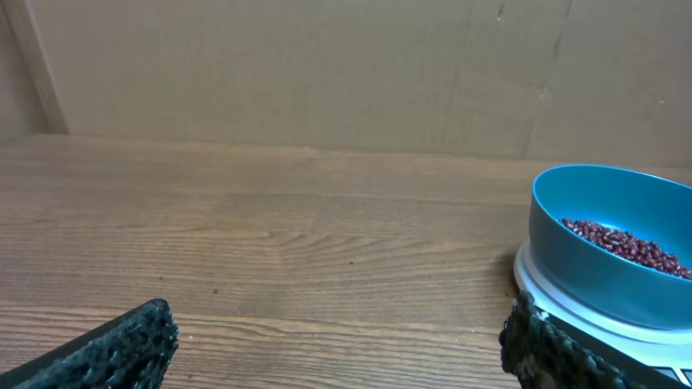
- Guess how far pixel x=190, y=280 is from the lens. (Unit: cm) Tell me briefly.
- Looks like 33 centimetres.
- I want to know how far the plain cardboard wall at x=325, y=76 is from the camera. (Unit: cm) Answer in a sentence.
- The plain cardboard wall at x=325, y=76 sits about 57 centimetres away.
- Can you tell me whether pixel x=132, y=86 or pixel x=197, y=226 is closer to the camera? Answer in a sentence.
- Pixel x=197, y=226 is in front.
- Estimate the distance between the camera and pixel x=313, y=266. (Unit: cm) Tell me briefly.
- Close to 36 centimetres.
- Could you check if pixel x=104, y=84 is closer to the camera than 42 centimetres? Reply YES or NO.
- NO
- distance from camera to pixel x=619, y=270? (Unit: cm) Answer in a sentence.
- It's about 23 centimetres away.
